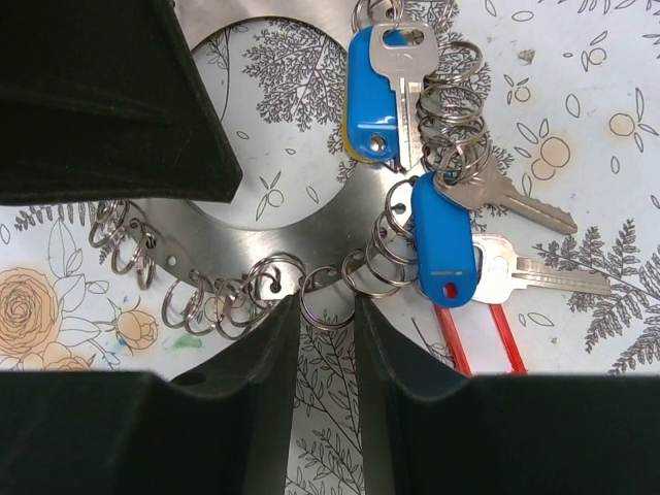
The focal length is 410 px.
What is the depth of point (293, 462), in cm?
15.5
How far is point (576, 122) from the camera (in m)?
0.14
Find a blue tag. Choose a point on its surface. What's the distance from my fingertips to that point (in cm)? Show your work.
Where the fingertips would meet: pixel (326, 304), depth ~ 14.9 cm
Blue tag: pixel (443, 232), depth ~ 13.8 cm
Forward = object depth - fingertip depth = 13.8 - 14.9 = -1.1 cm
Right of the fingertips ~ 4.0 cm
Down from the fingertips ~ -2.6 cm
Total distance = sqrt(forward**2 + right**2 + down**2) = sqrt((-1.1)**2 + 4.0**2 + (-2.6)**2) = 4.9 cm
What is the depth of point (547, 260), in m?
0.14
